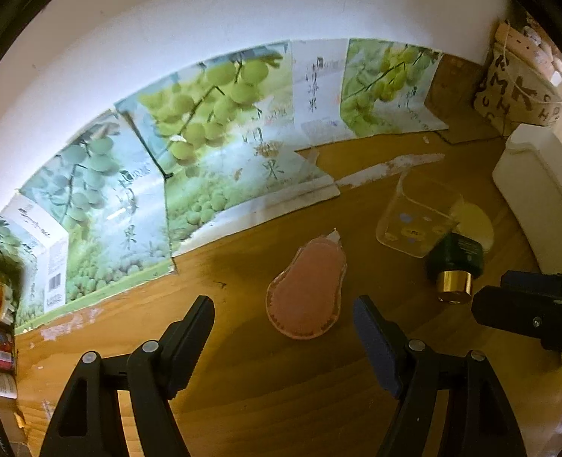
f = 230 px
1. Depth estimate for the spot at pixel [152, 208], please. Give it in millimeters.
203
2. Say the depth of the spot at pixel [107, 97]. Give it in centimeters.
12.4
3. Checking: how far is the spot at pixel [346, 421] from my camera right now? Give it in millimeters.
109
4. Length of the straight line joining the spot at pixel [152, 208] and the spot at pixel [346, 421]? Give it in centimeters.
24.4
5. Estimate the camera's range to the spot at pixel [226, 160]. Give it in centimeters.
22.3
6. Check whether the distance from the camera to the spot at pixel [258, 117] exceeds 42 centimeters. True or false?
false
